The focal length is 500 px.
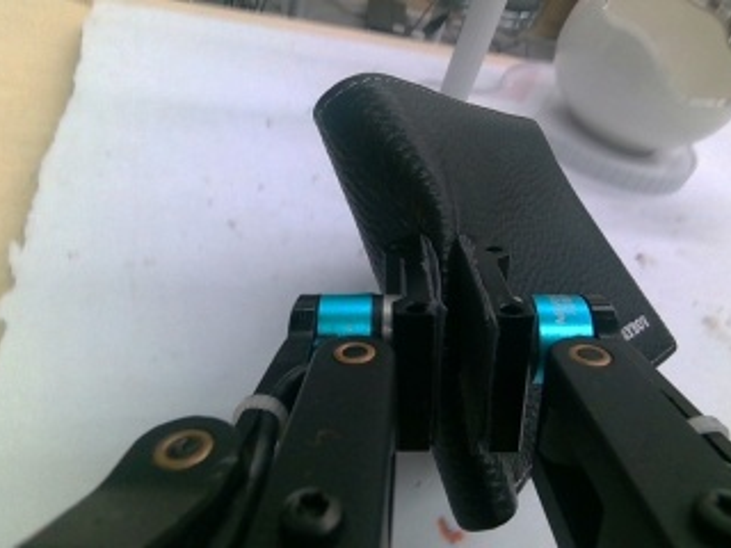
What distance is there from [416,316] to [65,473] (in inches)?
4.74

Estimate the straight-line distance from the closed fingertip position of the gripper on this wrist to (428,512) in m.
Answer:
0.083

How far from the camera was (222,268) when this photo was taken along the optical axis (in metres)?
0.208

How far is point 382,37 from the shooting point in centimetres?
42.4

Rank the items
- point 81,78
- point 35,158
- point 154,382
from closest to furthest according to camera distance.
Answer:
point 154,382 → point 35,158 → point 81,78

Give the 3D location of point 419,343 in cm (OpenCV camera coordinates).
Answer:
(0.9, 1.2, 8.4)

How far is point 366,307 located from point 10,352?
136 mm

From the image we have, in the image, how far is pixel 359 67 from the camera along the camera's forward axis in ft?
1.214

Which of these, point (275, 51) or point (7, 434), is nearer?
point (7, 434)

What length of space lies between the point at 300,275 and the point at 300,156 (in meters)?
0.088

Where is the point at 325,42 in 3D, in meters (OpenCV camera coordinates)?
(-0.030, -0.181, 0.388)

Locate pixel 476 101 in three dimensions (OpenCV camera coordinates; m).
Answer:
(0.080, -0.124, 0.351)

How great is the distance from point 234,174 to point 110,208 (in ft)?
0.193

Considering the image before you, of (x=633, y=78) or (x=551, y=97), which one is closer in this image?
(x=633, y=78)

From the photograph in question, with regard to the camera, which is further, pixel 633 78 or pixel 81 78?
pixel 633 78

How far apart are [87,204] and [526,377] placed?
200mm

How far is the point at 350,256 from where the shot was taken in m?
0.229

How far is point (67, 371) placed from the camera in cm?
16.4

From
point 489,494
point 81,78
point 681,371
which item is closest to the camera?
point 489,494

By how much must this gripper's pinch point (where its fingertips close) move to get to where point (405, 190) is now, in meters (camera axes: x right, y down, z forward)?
(-0.007, -0.027, 0.006)

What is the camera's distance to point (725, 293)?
11.13 inches

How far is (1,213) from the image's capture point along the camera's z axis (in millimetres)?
223

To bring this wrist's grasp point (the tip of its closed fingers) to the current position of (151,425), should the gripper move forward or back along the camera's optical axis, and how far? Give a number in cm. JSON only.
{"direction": "forward", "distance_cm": 4.5}

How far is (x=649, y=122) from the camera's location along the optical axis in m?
0.316

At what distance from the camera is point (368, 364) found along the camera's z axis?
0.235ft

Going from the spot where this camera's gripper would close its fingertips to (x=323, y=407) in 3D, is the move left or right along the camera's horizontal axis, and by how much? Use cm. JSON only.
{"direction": "left", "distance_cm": 2.2}
